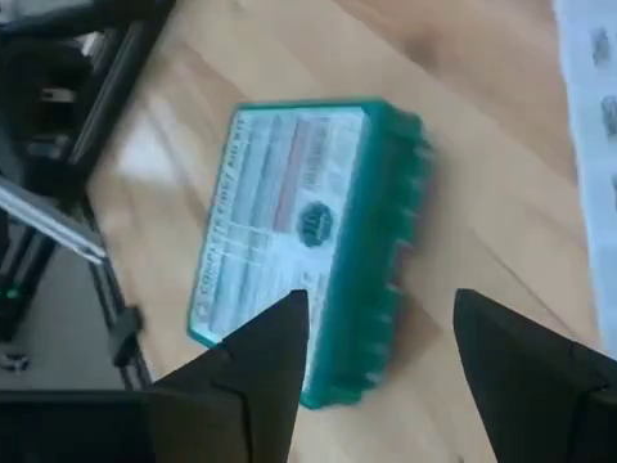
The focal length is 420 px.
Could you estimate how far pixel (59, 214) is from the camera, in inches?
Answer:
Roughly 17.9 in.
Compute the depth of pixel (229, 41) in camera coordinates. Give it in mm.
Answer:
Around 354 mm.
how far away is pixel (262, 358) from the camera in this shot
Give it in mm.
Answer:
Roughly 69 mm.
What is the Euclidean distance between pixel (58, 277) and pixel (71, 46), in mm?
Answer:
Around 338 mm, point to point.
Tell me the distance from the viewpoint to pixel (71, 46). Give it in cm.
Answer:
Estimated at 29.0 cm.
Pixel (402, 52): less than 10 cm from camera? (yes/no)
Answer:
No
